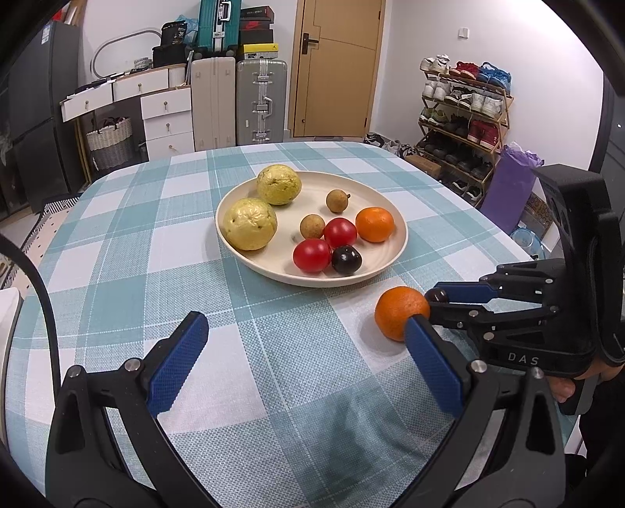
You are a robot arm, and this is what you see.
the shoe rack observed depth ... 1.60 metres
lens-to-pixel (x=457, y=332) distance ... 0.18 metres
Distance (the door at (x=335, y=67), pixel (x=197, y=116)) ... 1.85 metres
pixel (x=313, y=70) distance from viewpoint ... 2.20 metres
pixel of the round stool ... round stool not found
